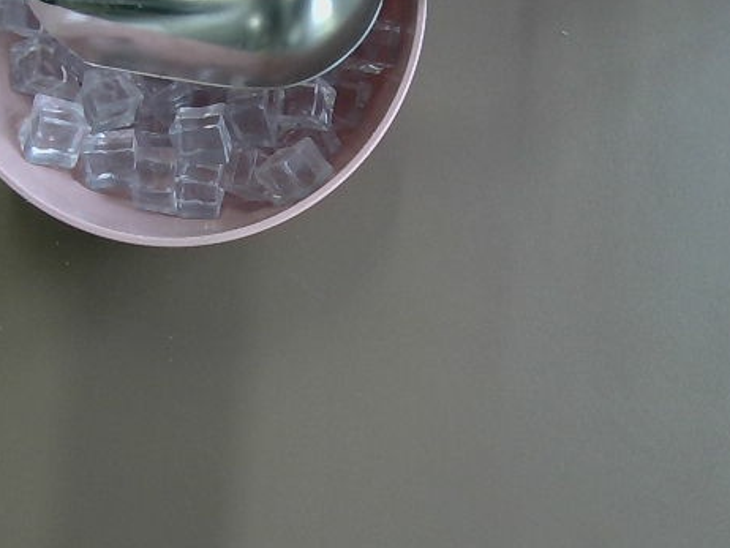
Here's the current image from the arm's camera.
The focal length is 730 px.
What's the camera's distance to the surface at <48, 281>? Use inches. Roughly 14.8in.
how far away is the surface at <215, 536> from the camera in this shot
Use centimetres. Roughly 37.7cm.
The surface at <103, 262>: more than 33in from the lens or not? Nope.
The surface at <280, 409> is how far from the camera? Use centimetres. Roughly 38.0cm.
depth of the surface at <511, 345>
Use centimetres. Roughly 38.5cm.
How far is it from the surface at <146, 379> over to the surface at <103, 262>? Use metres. Roughly 0.065m.
